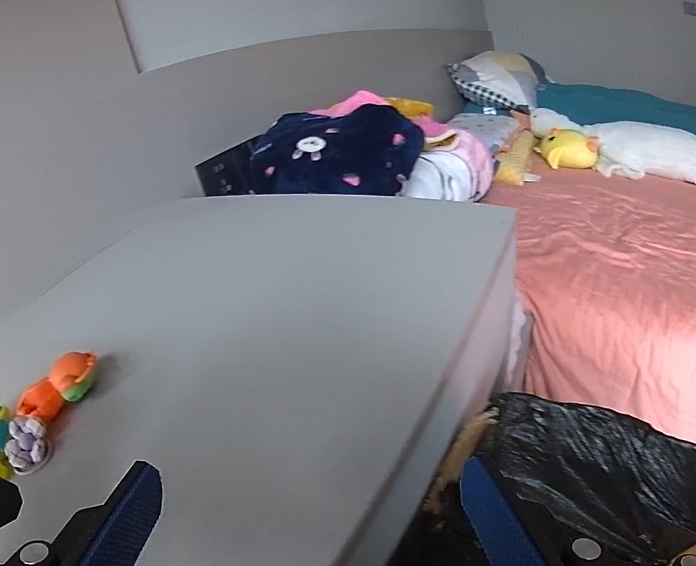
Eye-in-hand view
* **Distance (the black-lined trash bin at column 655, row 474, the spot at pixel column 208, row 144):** 0.74 meters
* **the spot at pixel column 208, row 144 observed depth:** 0.66 meters
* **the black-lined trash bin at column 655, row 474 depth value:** 0.24 meters
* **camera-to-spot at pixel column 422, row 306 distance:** 0.28 meters
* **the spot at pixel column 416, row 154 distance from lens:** 0.62 meters
